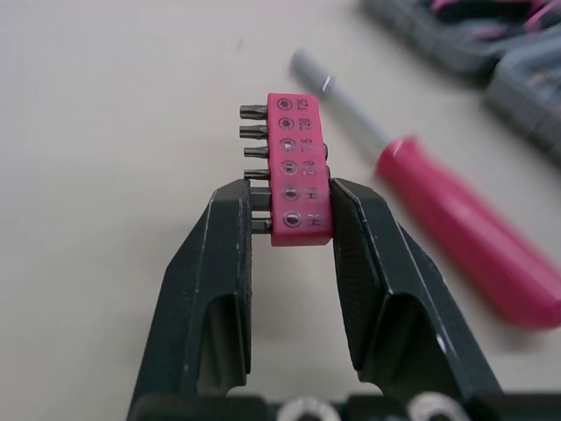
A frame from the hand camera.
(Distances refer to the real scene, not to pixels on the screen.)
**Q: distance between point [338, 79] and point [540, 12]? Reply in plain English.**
Point [338, 79] and point [540, 12] sit about 159 millimetres from each other.

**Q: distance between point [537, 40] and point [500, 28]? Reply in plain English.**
Point [537, 40] and point [500, 28] sit about 24 millimetres from each other.

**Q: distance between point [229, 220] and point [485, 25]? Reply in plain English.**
Point [229, 220] and point [485, 25] sit about 237 millimetres from each other.

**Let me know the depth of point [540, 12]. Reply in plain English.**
The depth of point [540, 12] is 228 millimetres.

